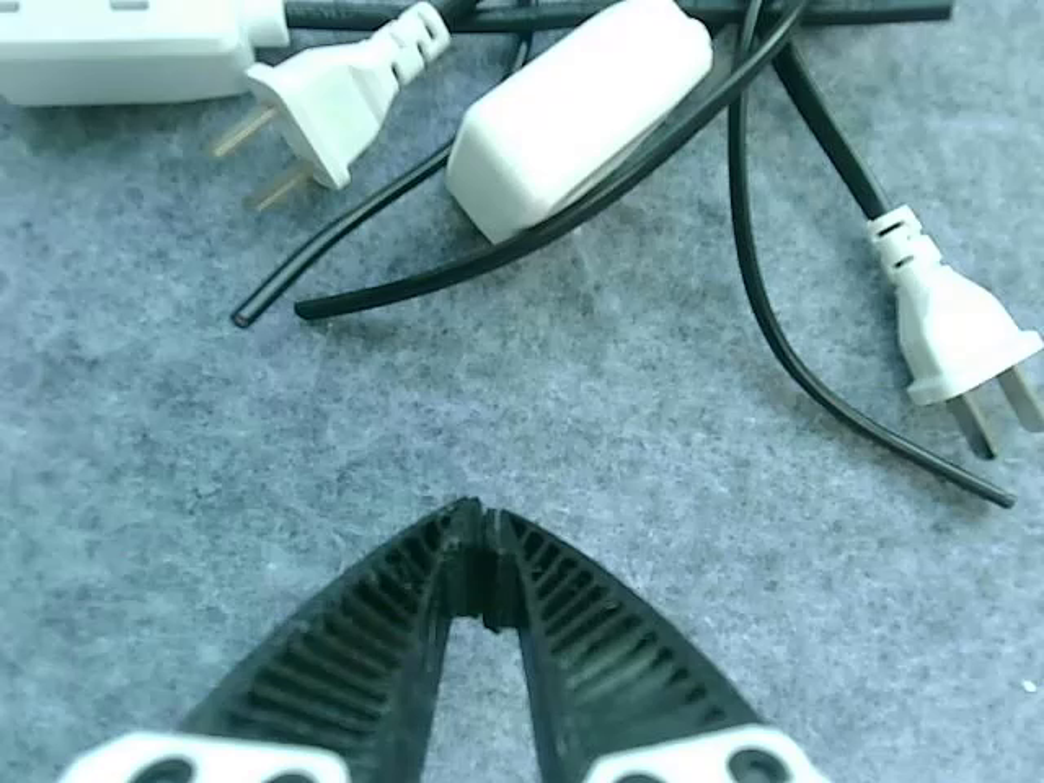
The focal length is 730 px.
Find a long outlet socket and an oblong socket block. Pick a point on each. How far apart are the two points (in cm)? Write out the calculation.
Long outlet socket: pixel (116, 39), depth ≈ 14.0 cm
Oblong socket block: pixel (579, 106), depth ≈ 12.5 cm
Gap in the image plane ≈ 9.0 cm
Depth gap = 14.0 - 12.5 = 1.5 cm
Straight-line distance = √(gap in the image plane² + depth gap²) = √(9.0² + 1.5²) = 9.1 cm
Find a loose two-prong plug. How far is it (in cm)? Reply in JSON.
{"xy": [335, 98], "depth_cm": 14.3}
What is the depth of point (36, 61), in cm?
14.1
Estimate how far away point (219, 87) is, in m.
0.149
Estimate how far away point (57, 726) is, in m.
0.132
